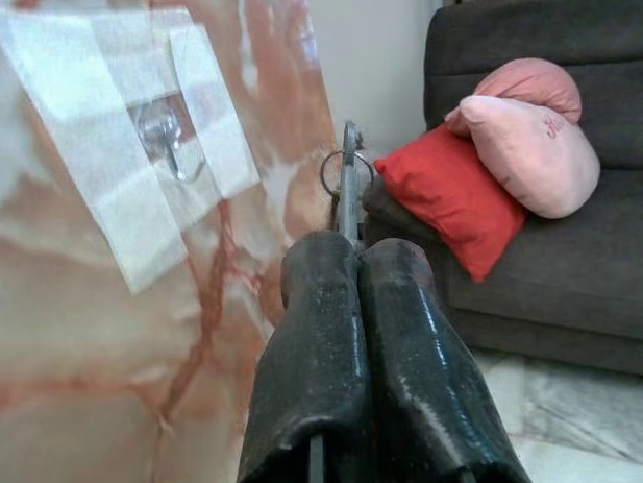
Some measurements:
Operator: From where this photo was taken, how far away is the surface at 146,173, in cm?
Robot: 18.4 cm or so.
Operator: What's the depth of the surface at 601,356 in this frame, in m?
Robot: Estimated at 0.950 m.
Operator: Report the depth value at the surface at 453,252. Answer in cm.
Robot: The surface at 453,252 sits about 95.8 cm away.
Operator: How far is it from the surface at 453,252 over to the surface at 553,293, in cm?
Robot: About 22.3 cm.
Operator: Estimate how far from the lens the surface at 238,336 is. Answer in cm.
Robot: 23.9 cm.
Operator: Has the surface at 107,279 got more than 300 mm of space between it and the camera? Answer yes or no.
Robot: No.
